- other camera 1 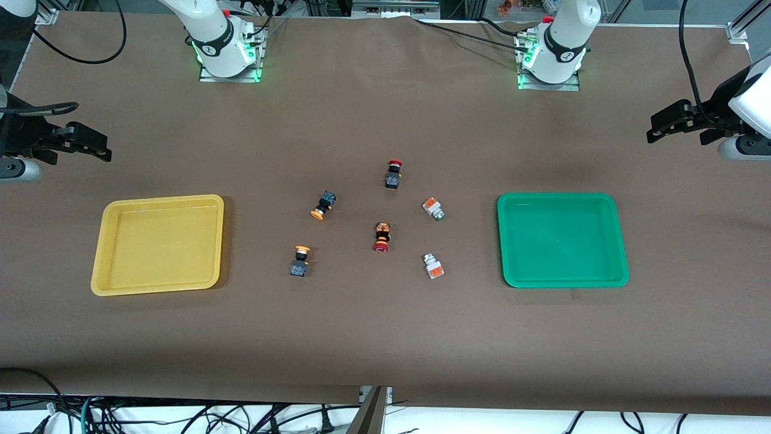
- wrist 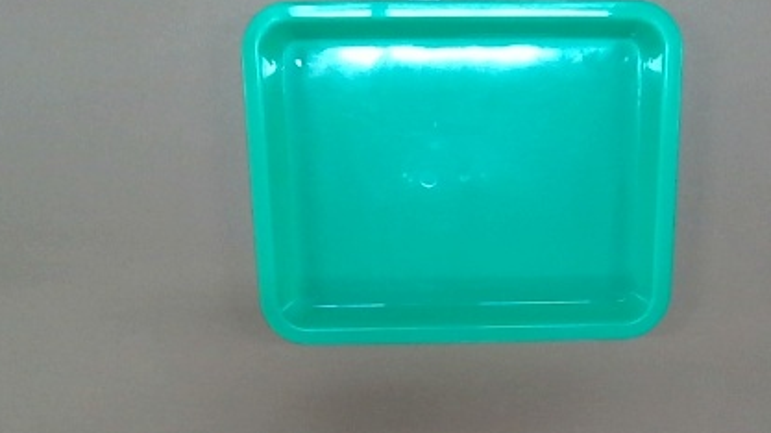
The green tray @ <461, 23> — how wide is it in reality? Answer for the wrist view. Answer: 33.4 centimeters.
